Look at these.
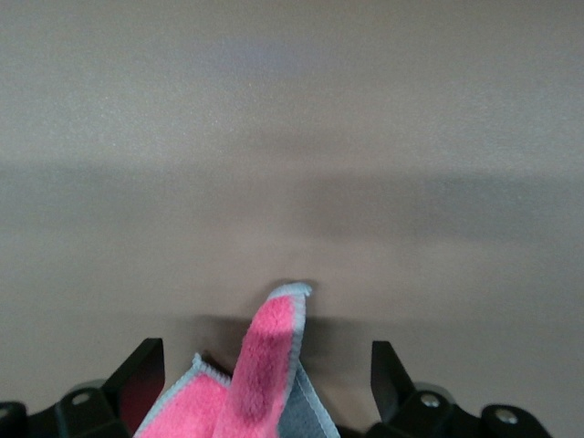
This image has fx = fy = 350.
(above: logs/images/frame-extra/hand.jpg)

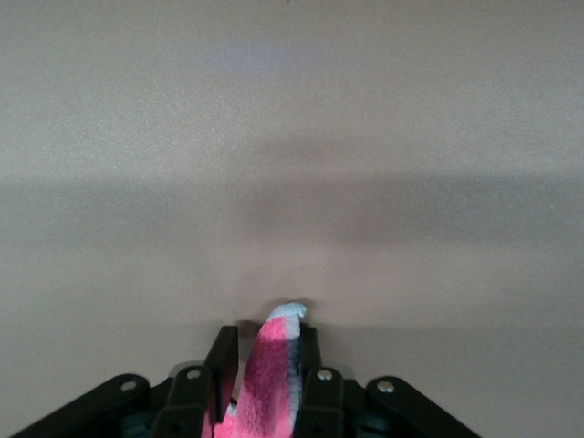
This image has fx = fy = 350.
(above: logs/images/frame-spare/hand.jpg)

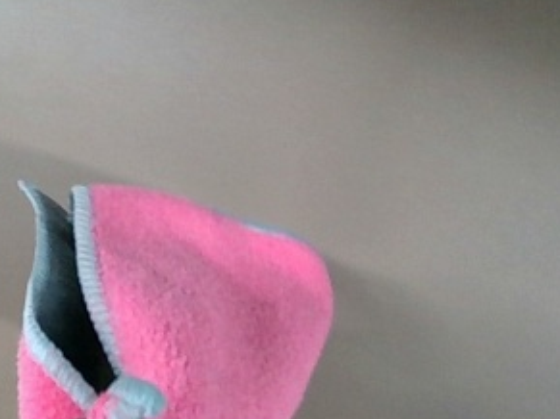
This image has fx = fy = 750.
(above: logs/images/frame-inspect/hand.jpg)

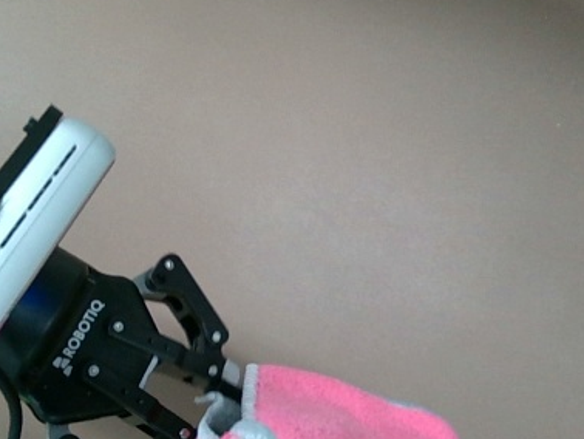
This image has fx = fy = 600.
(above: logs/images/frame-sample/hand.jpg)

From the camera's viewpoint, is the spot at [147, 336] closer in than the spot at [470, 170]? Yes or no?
yes

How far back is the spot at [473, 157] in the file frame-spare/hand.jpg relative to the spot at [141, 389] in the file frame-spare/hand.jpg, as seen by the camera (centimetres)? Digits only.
3.5

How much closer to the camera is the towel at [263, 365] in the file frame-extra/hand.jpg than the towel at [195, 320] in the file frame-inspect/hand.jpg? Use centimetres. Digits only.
3.4

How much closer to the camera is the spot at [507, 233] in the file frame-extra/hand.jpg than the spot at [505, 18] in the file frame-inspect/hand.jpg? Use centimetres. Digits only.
30.5

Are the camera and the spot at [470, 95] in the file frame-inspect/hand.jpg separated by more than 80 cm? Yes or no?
no

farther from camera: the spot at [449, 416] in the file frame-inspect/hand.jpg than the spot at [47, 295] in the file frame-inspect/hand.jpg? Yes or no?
yes

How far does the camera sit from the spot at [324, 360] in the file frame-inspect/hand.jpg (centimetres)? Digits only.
48.3

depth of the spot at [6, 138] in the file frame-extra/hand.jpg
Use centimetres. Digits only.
16.2

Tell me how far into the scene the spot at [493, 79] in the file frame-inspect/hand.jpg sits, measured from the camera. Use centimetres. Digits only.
47.0

